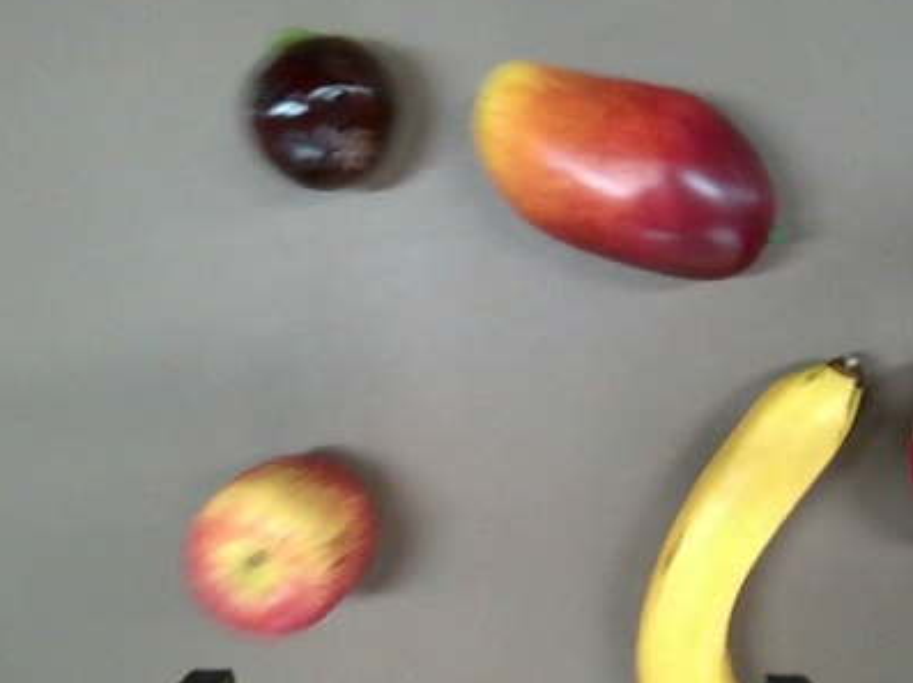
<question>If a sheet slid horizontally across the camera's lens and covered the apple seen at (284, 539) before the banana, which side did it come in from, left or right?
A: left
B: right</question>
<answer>A: left</answer>
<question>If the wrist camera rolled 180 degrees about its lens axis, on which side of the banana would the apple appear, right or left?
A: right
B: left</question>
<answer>A: right</answer>
